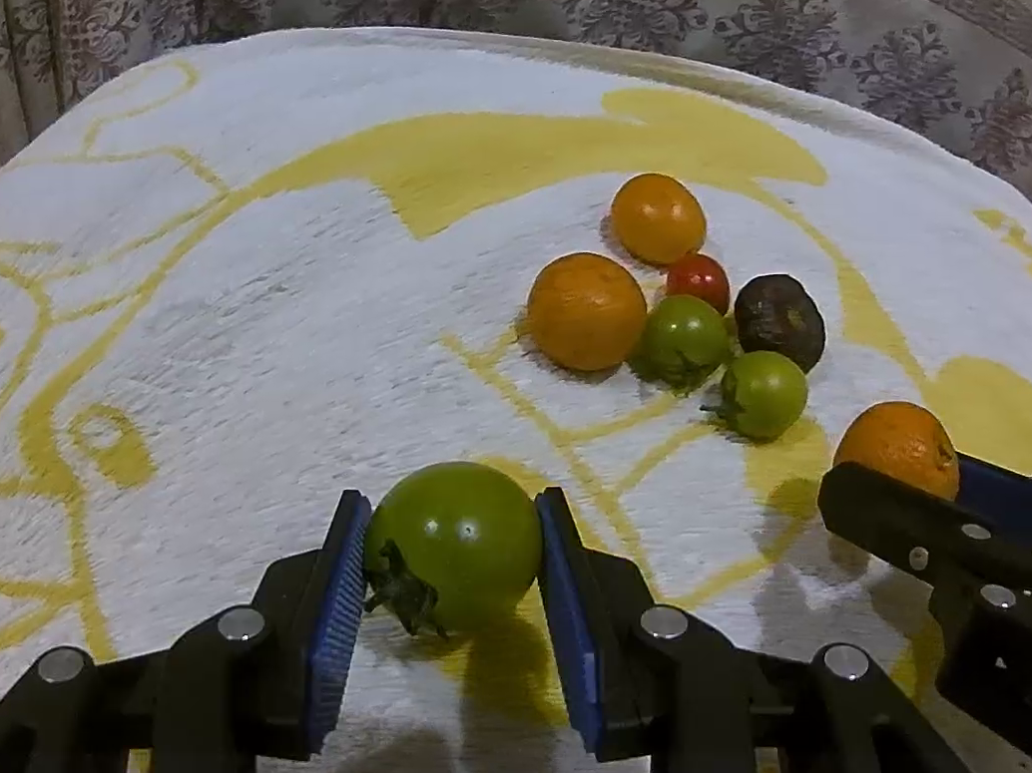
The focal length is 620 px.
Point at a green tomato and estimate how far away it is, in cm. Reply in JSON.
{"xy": [455, 536], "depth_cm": 10.1}
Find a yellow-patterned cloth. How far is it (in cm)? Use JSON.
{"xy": [245, 288], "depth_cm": 20.4}
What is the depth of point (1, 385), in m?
0.163
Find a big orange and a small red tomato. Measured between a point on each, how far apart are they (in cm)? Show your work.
Big orange: pixel (588, 306), depth: about 18.1 cm
Small red tomato: pixel (694, 274), depth: about 21.0 cm
Difference in the image plane: about 4.9 cm
Depth difference = 21.0 - 18.1 = 2.9 cm
Total distance = sqrt(difference in the image plane^2 + depth difference^2) = sqrt(4.9^2 + 2.9^2) = 5.7 cm
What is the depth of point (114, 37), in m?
0.368
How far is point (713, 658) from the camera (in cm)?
6.7
